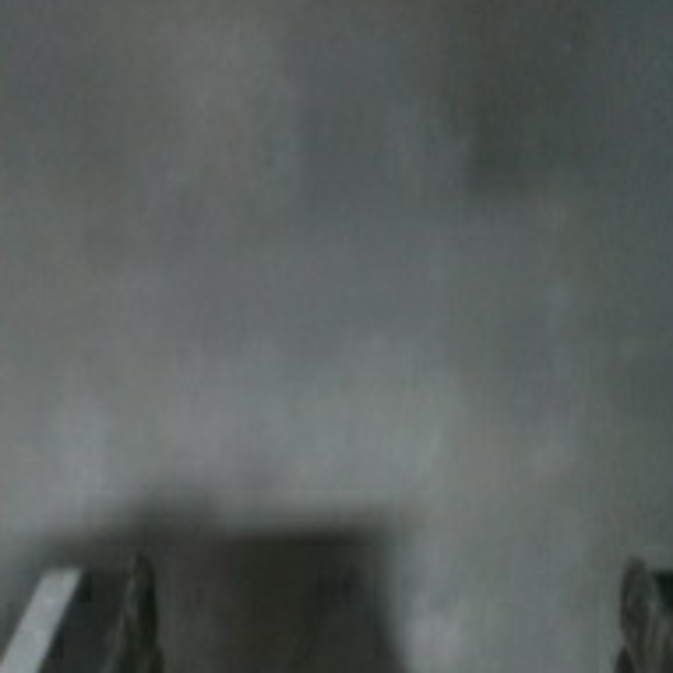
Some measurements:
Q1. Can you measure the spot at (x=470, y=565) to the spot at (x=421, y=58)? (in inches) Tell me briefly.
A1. Taking depth into account, the spot at (x=470, y=565) and the spot at (x=421, y=58) are 2.7 in apart.

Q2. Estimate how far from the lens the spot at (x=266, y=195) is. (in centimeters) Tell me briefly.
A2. The camera is separated from the spot at (x=266, y=195) by 10.8 cm.

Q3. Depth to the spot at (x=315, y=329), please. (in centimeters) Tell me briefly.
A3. The spot at (x=315, y=329) has a depth from the camera of 11.5 cm.

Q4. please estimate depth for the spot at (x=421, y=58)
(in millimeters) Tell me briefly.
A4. From the viewpoint of this photo, the spot at (x=421, y=58) is 104 mm away.

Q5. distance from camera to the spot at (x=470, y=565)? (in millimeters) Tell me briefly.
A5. The estimated depth of the spot at (x=470, y=565) from the camera is 131 mm.

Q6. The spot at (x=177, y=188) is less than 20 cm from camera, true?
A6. Yes

